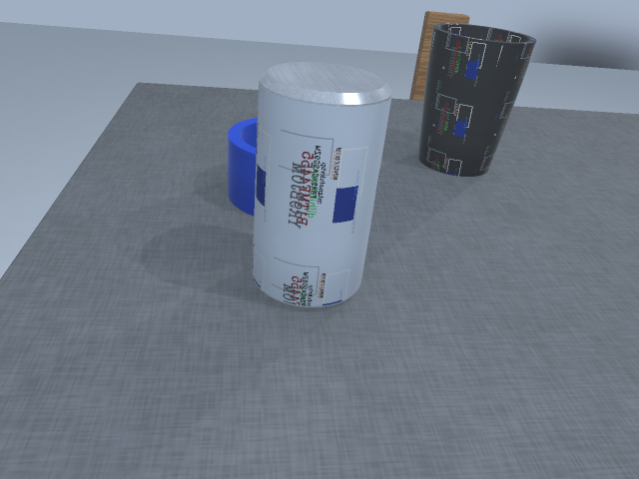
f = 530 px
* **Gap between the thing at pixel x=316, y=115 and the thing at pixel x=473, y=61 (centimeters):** 18.1
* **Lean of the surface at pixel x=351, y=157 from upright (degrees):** 0
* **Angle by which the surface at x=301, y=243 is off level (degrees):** 90
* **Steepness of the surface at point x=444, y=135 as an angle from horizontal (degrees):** 85
